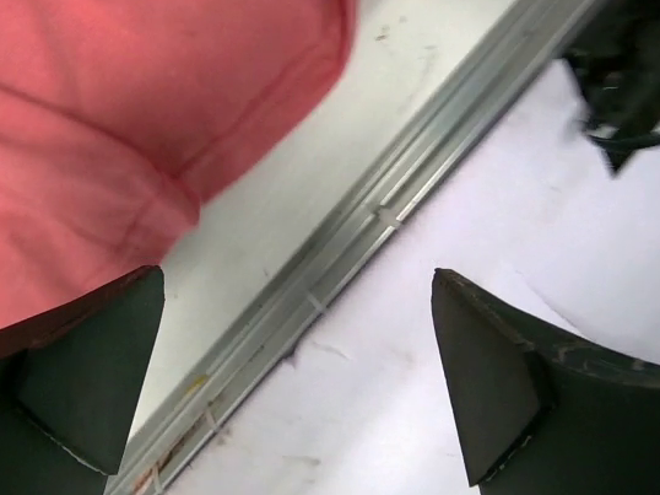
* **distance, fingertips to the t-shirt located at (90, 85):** 113 millimetres
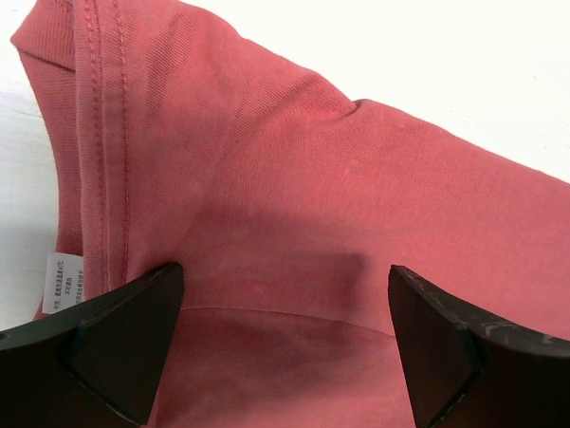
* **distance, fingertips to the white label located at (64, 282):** 79 millimetres
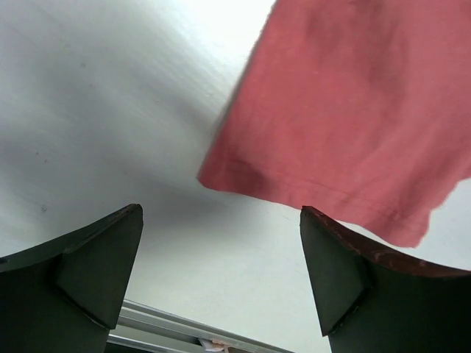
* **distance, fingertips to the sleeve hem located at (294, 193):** 63 millimetres
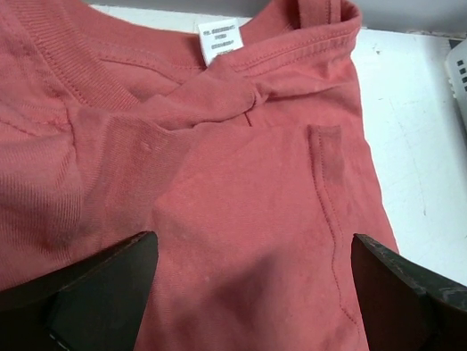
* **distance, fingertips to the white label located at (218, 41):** 108 millimetres
